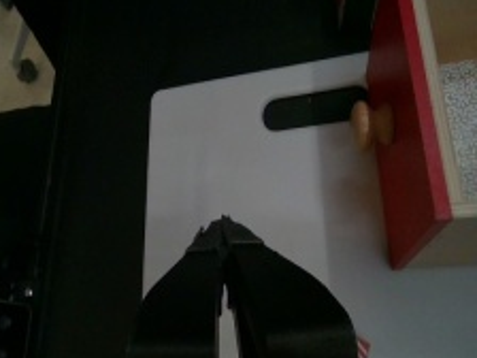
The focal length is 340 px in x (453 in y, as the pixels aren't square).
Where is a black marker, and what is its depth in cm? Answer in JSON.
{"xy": [318, 111], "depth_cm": 26.6}
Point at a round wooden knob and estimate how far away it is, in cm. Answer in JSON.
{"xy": [367, 120], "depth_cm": 19.4}
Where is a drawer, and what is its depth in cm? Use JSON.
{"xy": [450, 56], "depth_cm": 23.9}
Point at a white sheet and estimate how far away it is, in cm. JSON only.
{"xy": [254, 158], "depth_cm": 26.8}
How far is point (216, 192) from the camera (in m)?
0.268
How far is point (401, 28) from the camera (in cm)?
17.0
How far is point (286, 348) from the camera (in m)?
0.072
